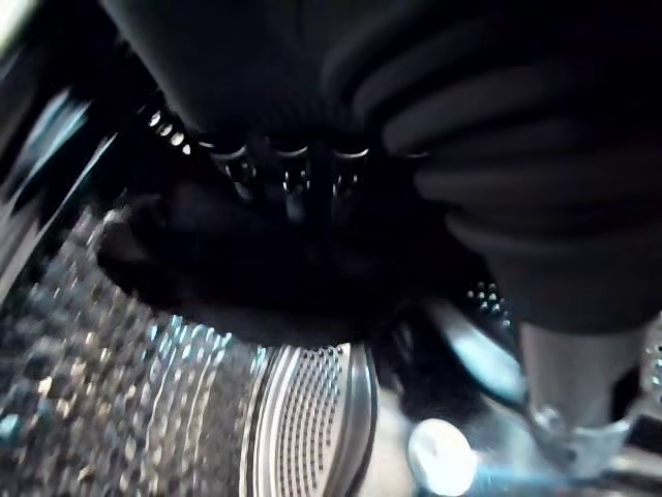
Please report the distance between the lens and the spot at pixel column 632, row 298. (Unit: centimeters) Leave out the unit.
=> 5.9
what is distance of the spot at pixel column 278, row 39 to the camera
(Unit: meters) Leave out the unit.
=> 0.049
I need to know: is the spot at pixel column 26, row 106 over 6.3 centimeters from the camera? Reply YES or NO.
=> YES
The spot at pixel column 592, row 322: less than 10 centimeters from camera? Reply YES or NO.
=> YES
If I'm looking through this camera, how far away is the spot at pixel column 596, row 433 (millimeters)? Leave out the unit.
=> 85
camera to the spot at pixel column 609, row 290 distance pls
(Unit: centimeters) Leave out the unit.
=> 5.8
